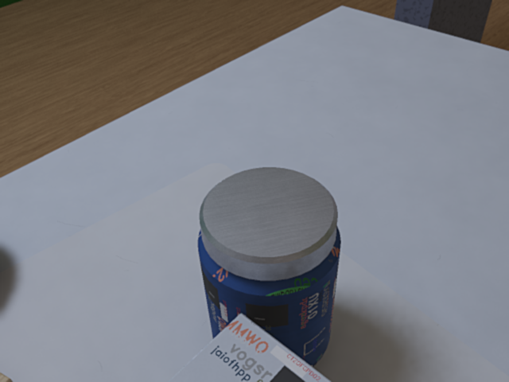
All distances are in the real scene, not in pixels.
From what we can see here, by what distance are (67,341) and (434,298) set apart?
0.745ft

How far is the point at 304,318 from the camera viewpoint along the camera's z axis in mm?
229

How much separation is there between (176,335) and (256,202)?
114 mm

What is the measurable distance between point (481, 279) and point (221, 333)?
0.641 feet

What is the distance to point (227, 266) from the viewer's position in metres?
0.212

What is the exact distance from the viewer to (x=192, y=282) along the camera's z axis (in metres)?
0.322

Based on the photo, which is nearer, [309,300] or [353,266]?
[309,300]

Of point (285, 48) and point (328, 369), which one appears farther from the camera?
point (285, 48)

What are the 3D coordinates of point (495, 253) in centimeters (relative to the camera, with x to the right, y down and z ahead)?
(16.5, 4.3, 33.1)

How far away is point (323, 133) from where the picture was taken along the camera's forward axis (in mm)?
447

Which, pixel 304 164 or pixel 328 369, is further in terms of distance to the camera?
pixel 304 164

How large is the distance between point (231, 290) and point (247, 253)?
23mm

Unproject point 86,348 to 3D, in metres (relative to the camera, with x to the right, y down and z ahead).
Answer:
(-0.100, 0.093, 0.288)

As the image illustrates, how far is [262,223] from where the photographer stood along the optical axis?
21.7 cm

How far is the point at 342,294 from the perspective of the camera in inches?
12.22

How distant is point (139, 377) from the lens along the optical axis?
27.3 cm

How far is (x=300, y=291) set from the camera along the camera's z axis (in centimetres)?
21.4

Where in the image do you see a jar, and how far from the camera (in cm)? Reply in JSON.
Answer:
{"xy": [272, 256], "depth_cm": 20.2}
